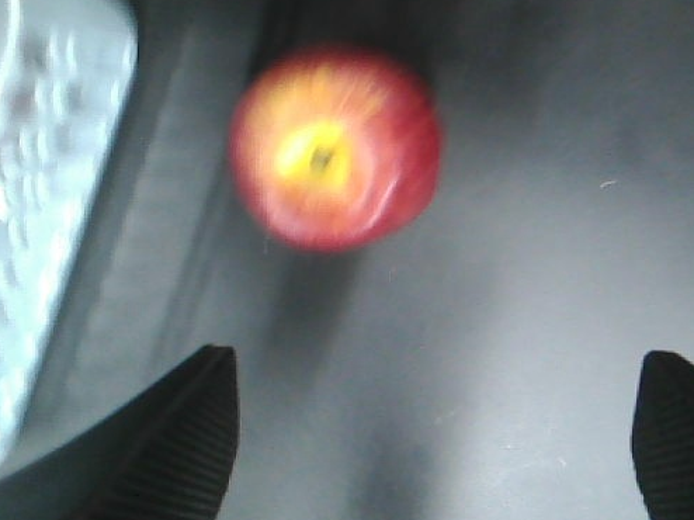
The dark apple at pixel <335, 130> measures 2.9 in across.
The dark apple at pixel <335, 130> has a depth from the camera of 9.3 in.
